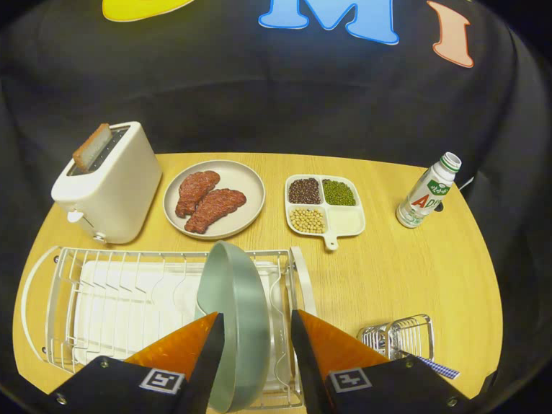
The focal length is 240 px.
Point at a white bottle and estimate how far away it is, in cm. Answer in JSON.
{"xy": [433, 185], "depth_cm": 31.8}
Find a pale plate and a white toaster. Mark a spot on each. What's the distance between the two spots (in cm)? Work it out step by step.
Pale plate: pixel (241, 179), depth: about 47.3 cm
White toaster: pixel (103, 195), depth: about 29.0 cm
Difference across the image: about 20.0 cm
Depth difference = 47.3 - 29.0 = 18.3 cm
Distance = sqrt(difference across the image^2 + depth difference^2) = sqrt(20.0^2 + 18.3^2) = 27.1 cm
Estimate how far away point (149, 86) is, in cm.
42.6
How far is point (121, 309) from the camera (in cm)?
30.1
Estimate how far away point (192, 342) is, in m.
0.100
